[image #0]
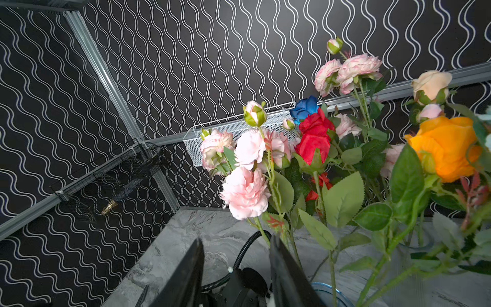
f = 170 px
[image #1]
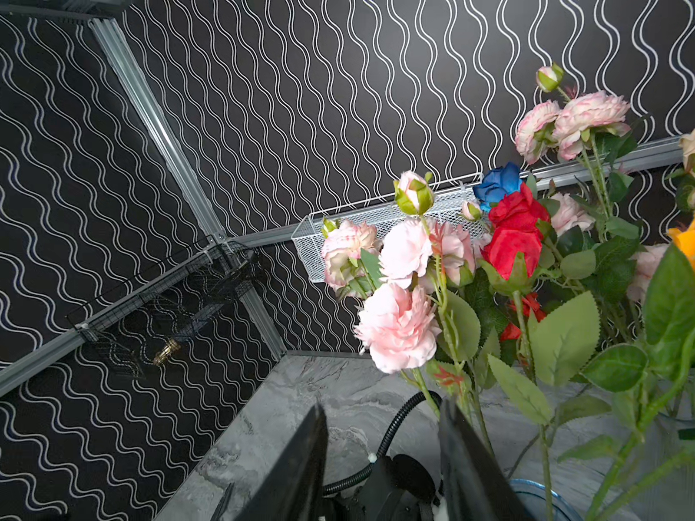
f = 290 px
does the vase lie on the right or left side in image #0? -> right
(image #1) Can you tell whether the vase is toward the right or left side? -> right
